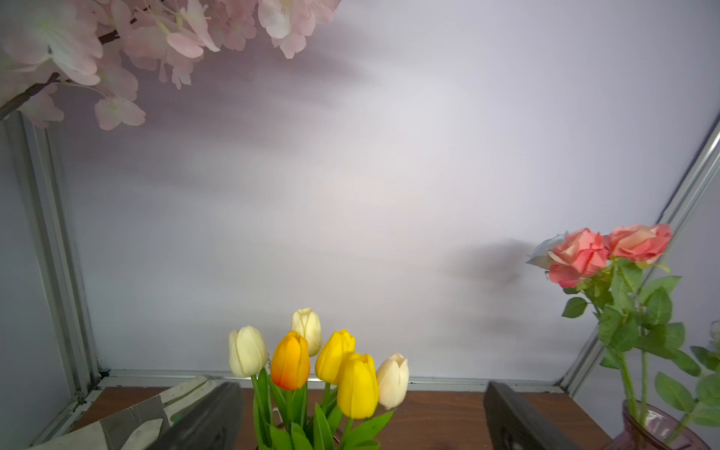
1. How far is the tulips at pixel x=332, y=362 from me, looking through this camera, in centimeters? Format: JSON
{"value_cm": 21.3}
2. Depth to the point at x=642, y=188, please. (in centimeters) Format: JSON
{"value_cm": 55.4}
3. How far apart, point to point, are the tulips at pixel x=332, y=362 and the point at x=466, y=107, in centimeters? Format: JSON
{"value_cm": 42.7}
